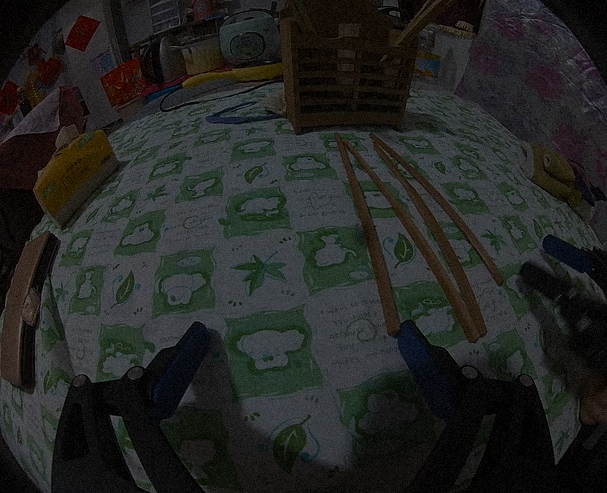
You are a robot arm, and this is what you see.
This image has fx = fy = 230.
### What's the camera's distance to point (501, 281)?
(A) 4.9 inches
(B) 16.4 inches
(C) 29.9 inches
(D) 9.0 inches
A

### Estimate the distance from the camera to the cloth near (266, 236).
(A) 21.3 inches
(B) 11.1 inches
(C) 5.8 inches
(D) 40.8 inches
C

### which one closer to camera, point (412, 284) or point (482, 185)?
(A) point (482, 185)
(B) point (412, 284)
B

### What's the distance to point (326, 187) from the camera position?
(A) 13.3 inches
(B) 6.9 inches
B

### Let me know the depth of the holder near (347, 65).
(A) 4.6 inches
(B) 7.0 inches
B

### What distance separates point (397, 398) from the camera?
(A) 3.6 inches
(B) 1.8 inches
A

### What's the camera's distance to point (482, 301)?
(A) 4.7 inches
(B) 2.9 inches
A

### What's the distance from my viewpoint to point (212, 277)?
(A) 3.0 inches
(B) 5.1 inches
B

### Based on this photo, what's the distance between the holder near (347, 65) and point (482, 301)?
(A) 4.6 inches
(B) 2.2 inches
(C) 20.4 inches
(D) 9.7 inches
D

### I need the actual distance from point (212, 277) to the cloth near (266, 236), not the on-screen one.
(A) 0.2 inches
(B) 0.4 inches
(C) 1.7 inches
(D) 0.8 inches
C

